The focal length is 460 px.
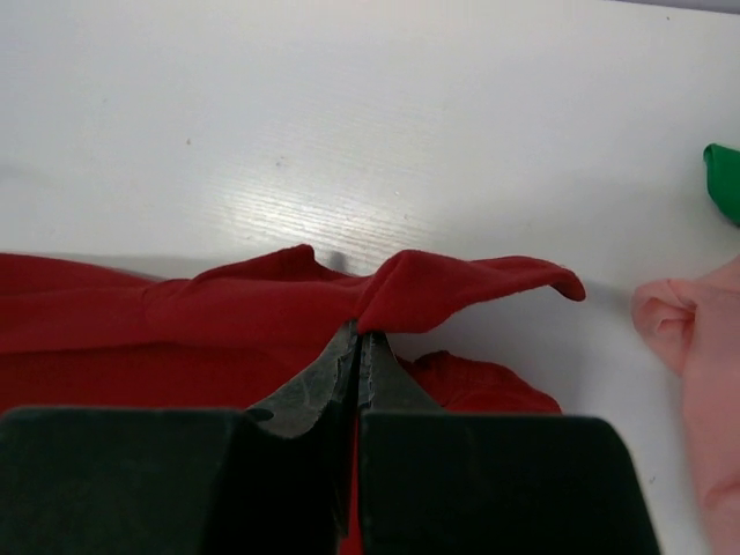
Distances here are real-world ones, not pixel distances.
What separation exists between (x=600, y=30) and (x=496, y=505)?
32.7cm

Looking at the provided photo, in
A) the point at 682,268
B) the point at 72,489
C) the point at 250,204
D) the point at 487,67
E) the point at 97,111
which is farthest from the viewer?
the point at 97,111

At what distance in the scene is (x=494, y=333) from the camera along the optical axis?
296 millimetres

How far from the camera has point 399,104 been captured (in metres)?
0.311

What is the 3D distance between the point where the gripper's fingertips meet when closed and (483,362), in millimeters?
167

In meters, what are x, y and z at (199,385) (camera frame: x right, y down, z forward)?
(-0.133, 0.081, 0.334)

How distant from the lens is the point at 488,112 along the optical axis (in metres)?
0.297

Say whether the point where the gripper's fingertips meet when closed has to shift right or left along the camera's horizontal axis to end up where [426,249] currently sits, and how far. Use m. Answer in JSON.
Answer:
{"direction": "right", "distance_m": 0.037}

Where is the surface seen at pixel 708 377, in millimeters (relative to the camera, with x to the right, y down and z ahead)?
(183, 57, 250)

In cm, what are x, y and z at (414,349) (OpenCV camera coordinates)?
(2.4, 5.0, 30.8)

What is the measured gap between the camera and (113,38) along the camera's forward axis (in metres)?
0.372

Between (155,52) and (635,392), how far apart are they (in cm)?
42.7

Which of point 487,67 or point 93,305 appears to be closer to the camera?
point 487,67

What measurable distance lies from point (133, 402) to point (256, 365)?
0.111 meters

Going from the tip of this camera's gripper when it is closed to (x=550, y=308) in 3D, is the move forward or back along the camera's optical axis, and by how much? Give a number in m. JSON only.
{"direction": "forward", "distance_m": 0.137}

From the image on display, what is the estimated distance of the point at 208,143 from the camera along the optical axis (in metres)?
0.349

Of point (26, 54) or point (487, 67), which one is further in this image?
point (26, 54)

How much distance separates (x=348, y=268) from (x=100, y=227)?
0.220 m

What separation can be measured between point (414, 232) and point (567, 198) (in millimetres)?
99

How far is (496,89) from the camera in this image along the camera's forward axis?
29.5cm

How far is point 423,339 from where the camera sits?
12.07 inches

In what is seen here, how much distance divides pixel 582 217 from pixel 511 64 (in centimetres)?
10.9

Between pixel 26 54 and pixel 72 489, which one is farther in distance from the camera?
pixel 26 54

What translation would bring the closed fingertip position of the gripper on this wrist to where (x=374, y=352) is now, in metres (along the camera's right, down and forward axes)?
(0.004, 0.001, -0.036)

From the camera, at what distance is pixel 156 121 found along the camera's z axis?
1.184 ft

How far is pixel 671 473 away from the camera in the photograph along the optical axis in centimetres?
26.9

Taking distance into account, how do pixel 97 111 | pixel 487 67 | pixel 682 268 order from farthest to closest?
pixel 97 111 → pixel 487 67 → pixel 682 268
